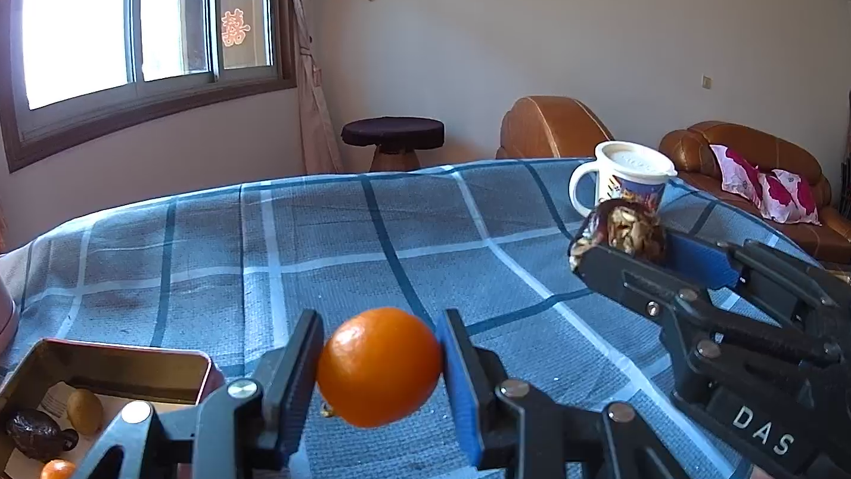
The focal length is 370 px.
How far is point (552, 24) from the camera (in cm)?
191.2
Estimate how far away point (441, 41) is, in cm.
216.1
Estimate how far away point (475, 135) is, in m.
2.374
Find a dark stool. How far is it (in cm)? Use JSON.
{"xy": [397, 137], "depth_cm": 196.7}
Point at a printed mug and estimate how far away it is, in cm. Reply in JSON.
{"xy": [635, 172], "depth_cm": 30.3}
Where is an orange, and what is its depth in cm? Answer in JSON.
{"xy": [381, 364], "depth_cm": 9.5}
